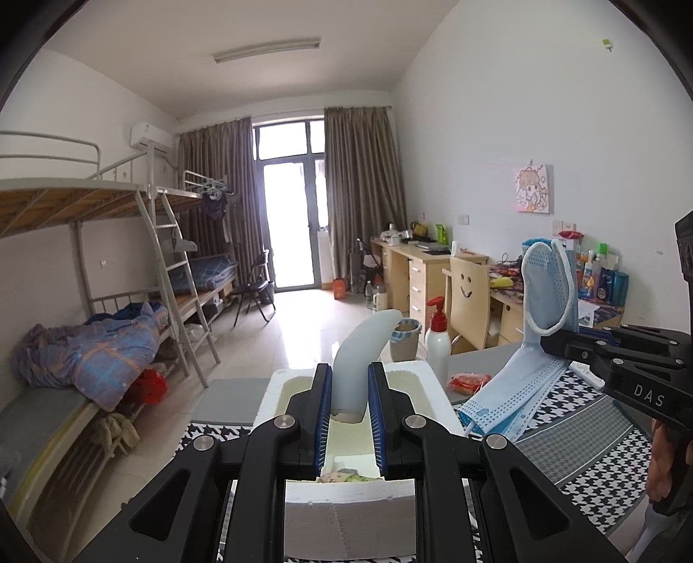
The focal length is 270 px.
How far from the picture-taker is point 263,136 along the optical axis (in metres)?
3.181

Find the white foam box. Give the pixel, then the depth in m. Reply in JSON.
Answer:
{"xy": [347, 516], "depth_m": 0.137}

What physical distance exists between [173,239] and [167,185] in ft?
6.948

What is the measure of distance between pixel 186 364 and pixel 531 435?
210.9cm

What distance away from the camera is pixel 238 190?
3.171 meters

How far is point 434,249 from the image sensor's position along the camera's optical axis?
86.61 inches

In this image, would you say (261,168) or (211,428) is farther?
(261,168)

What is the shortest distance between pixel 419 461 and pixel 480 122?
2193 mm

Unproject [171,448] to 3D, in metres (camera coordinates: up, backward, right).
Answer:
(-0.792, -1.043, -0.953)

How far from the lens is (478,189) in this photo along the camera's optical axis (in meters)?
1.753

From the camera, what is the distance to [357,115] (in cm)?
309.1

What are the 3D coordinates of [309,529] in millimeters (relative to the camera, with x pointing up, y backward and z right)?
(-172, -145, -29)

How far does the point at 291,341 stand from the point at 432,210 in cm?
197.6

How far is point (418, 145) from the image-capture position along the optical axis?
8.819 feet

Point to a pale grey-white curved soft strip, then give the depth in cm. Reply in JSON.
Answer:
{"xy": [362, 351], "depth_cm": 13.9}

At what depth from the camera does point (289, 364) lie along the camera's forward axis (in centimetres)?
192.3

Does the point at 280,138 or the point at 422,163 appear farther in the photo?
the point at 280,138

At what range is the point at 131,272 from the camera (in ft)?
7.007

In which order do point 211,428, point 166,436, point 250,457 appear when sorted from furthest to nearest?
point 166,436, point 211,428, point 250,457
